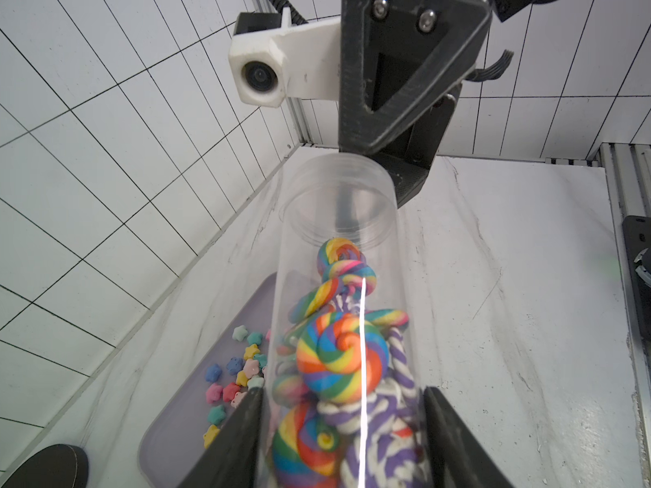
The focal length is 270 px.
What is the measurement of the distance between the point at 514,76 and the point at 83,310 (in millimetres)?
857

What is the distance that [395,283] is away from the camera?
86 millimetres

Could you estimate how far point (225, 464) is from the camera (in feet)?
0.208

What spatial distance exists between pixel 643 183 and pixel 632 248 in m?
0.159

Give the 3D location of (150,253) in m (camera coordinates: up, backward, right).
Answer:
(-0.018, -0.534, -0.326)

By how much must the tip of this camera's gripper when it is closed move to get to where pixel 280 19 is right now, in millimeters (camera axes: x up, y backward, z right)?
(162, -53, -29)

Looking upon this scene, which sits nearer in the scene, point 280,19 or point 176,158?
point 280,19

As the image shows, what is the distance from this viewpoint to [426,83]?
3.96 inches

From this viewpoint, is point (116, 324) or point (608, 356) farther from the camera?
point (116, 324)

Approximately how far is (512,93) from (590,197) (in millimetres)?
241

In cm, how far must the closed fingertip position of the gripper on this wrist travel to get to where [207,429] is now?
34.7

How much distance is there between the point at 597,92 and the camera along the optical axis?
0.470m

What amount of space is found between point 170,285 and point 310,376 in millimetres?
570

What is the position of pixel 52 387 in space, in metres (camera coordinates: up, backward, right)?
(-0.206, -0.445, -0.417)

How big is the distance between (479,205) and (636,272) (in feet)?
0.726

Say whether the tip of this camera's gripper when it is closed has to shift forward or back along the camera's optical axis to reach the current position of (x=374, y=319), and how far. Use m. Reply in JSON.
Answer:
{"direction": "back", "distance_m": 0.018}

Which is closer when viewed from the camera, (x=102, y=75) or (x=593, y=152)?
(x=102, y=75)

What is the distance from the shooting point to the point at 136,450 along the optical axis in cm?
36.7

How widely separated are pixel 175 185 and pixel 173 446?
0.410 meters

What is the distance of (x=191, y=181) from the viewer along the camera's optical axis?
577 millimetres

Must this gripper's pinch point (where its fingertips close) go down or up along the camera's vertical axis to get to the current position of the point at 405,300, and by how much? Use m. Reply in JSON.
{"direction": "up", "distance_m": 0.034}

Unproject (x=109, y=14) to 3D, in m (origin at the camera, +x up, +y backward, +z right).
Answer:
(0.319, -0.430, -0.320)

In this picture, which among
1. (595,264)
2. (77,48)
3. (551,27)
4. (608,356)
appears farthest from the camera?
(551,27)

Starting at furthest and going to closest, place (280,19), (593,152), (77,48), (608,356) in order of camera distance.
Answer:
(593,152), (77,48), (608,356), (280,19)

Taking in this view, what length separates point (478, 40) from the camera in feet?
0.336

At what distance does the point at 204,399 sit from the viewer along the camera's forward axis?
384 millimetres

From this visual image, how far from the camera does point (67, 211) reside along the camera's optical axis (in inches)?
16.77
